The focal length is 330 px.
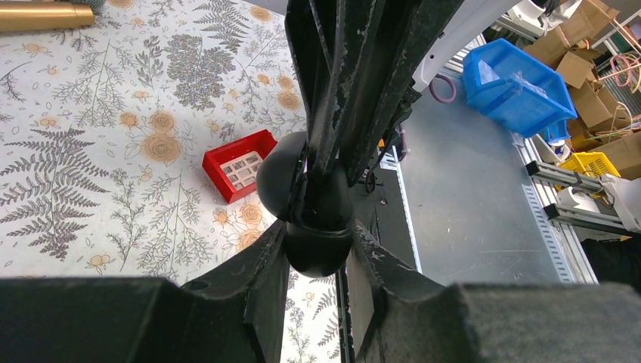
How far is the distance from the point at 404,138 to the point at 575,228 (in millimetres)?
472

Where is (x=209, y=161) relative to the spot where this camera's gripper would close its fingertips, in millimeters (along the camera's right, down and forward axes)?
(-135, -47, 246)

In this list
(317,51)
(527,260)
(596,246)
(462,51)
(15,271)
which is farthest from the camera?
(462,51)

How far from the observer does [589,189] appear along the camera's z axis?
2.661 feet

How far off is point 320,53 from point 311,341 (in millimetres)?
344

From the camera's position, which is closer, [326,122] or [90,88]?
[326,122]

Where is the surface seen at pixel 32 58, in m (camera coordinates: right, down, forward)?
(-0.359, -0.156, 0.398)

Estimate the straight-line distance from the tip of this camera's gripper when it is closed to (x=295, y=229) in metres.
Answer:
0.043

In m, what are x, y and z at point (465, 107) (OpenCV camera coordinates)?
(0.341, -0.184, 0.771)

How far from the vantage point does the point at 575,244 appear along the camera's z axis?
69.3 cm

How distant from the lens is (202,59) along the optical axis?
0.512m

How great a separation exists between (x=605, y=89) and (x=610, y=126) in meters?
0.364

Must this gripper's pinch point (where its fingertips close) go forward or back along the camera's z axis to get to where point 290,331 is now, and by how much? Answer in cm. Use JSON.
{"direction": "forward", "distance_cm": 22.2}

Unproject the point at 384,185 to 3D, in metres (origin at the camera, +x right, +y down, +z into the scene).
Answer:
(0.103, 0.001, 0.537)

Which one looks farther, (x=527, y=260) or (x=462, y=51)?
(x=462, y=51)

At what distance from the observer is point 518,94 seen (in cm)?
71.4

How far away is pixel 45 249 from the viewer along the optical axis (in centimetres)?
31.4

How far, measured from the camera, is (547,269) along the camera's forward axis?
613 millimetres

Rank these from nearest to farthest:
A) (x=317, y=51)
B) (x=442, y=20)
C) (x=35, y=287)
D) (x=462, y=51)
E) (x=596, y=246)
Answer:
(x=35, y=287), (x=442, y=20), (x=317, y=51), (x=596, y=246), (x=462, y=51)

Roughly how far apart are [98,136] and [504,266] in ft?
2.127

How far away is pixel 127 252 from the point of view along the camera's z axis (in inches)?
13.40

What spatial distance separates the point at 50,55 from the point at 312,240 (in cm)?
49.5

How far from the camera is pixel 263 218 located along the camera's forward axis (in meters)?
0.424

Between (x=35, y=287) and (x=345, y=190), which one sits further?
(x=345, y=190)

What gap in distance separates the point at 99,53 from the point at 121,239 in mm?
273

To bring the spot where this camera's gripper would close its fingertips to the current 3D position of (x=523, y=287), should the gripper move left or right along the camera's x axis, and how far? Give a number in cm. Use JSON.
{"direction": "right", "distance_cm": 2.4}

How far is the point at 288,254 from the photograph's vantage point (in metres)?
0.114
